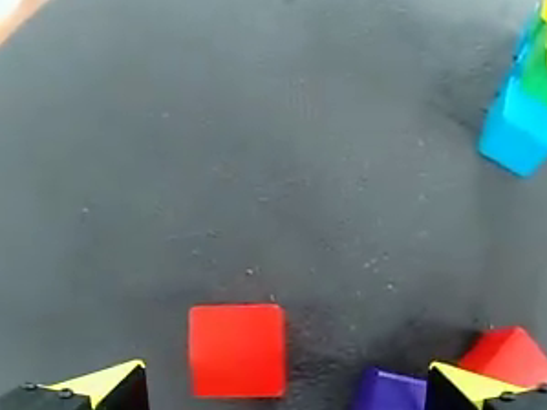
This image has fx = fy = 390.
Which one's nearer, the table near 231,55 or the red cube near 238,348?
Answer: red cube
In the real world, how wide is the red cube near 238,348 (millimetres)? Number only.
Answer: 32
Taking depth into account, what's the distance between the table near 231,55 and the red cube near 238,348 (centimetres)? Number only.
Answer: 15.0
